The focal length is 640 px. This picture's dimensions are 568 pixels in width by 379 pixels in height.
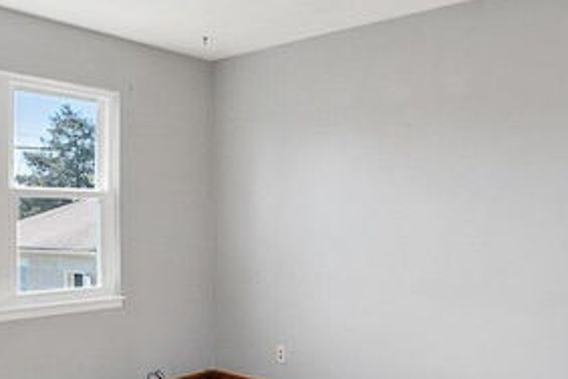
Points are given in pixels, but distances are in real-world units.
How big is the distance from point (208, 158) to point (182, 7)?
5.08ft

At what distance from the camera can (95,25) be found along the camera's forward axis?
448 centimetres

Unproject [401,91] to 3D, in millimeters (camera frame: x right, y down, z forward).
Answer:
(760, -622, 3988)

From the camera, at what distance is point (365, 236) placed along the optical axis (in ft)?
13.7

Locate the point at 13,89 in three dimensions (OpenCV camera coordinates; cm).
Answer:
(-163, -62, 432)

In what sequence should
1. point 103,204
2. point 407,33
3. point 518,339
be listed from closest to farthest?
point 518,339
point 407,33
point 103,204

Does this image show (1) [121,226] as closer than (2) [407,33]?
No

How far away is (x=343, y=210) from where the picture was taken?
171 inches

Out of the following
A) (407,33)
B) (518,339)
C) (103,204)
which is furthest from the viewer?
(103,204)

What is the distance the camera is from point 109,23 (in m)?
4.42

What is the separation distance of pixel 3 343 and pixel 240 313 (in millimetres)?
1597

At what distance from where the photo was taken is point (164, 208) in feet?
16.4

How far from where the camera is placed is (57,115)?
4.57 metres

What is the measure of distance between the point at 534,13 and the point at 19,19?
3112 mm

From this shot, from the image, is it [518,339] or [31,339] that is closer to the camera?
[518,339]

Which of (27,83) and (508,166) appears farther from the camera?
(27,83)

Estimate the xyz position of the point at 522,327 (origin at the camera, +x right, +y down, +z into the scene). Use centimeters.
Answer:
(132, 76, 333)

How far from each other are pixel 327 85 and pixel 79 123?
67.3 inches

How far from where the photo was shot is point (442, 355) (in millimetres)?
3721

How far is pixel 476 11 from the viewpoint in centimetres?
360

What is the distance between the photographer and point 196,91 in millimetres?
5244

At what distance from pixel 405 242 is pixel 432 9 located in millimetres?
1452

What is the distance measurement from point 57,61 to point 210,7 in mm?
1148
